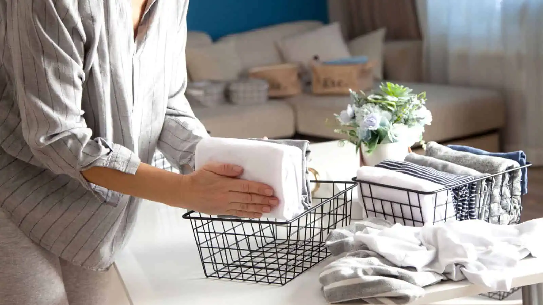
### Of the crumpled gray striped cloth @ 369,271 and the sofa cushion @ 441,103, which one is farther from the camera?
The sofa cushion

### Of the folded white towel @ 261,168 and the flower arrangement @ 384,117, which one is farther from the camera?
The flower arrangement

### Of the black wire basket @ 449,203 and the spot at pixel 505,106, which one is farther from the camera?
The spot at pixel 505,106

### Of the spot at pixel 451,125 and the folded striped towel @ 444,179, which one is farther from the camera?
The spot at pixel 451,125

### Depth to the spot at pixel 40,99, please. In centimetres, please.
Approximately 181.9 centimetres

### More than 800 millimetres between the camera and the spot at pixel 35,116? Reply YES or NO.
YES

